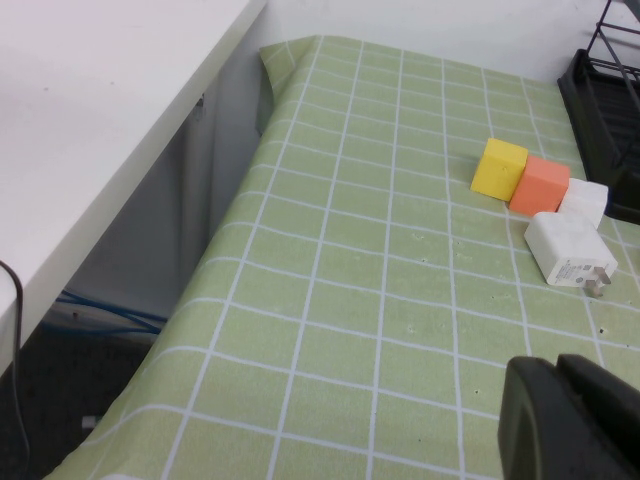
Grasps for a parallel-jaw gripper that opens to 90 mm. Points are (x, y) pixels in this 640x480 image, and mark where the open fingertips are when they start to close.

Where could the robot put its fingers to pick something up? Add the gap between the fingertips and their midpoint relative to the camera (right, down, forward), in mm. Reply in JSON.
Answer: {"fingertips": [[515, 224], [612, 297]], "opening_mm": 89, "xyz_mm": [182, 8, 452]}

